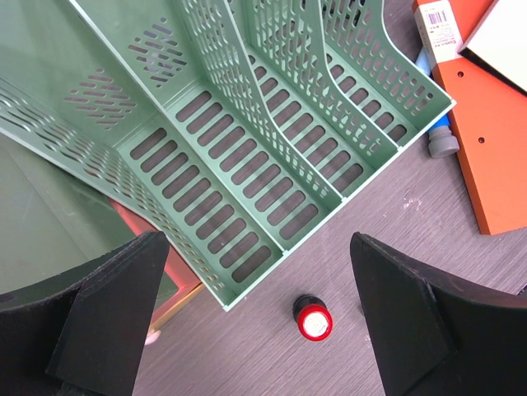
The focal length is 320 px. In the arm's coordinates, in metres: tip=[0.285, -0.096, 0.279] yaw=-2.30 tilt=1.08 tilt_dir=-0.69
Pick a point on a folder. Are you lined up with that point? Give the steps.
Folder: pixel (489, 115)
Where the gripper would land if lowered vertically: (273, 257)
Error right in the picture ≈ 0.270 m
Error up in the picture ≈ 0.170 m
Picture right, in the arm's axes = (cos(yaw), sin(yaw)) = (cos(-2.30), sin(-2.30)) = (-0.666, -0.746)
Picture up, in the arm's axes = (-sin(yaw), cos(yaw)) = (0.746, -0.666)
Move = error right · picture right + error up · picture up = 0.270 · (-0.666, -0.746) + 0.170 · (0.746, -0.666) = (-0.053, -0.315) m
Goal = tip + move = (0.285, -0.096) + (-0.053, -0.315) = (0.232, -0.411) m
Length of the move = √((-0.053)² + (-0.315)²) = 0.319 m
Lined up (within 0.02 m)? 0.319 ≥ 0.02, so no
